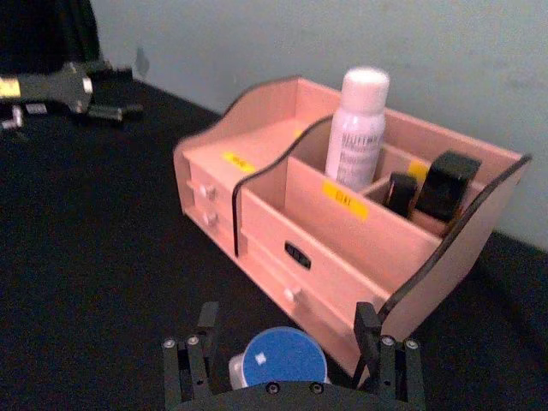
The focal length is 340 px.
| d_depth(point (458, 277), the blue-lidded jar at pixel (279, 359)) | 4.0 inches |
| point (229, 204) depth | 13.3 inches |
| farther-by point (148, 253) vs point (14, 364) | 4.0 inches |
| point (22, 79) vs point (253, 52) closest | Point (22, 79) |
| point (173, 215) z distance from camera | 16.6 inches |
